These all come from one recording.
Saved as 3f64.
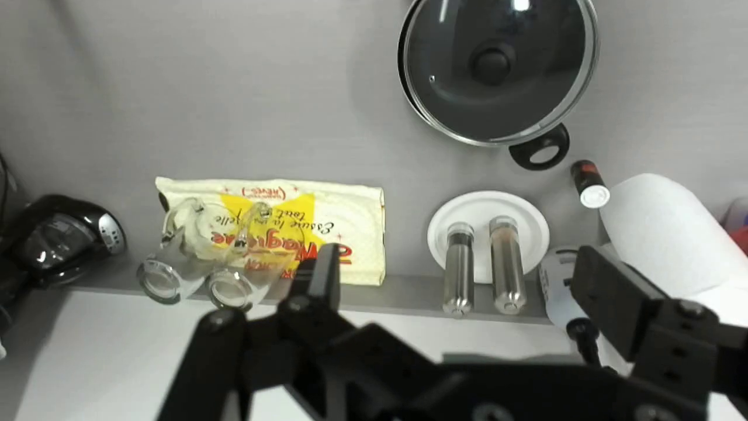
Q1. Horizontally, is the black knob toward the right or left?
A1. right

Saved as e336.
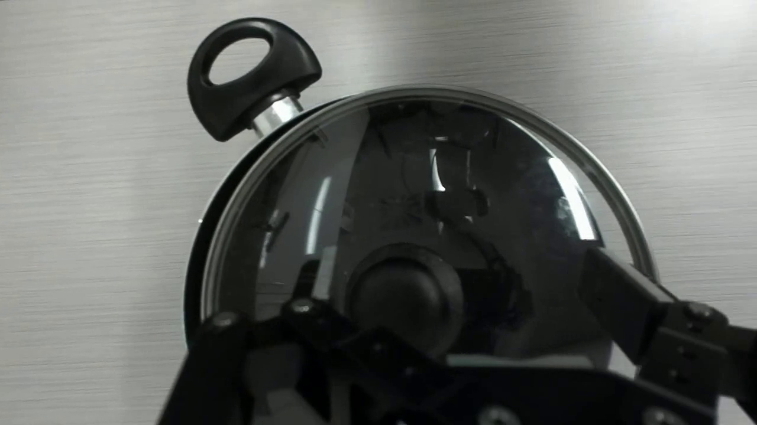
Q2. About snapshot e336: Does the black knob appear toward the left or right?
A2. left

